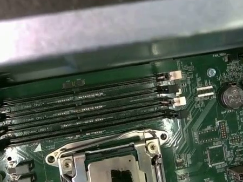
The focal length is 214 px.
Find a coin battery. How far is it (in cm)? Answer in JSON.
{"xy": [231, 95], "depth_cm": 18.2}
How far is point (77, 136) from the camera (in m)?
0.172
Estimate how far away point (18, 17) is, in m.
0.025
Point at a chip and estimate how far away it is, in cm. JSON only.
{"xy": [106, 165], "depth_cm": 16.8}
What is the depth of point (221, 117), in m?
0.187
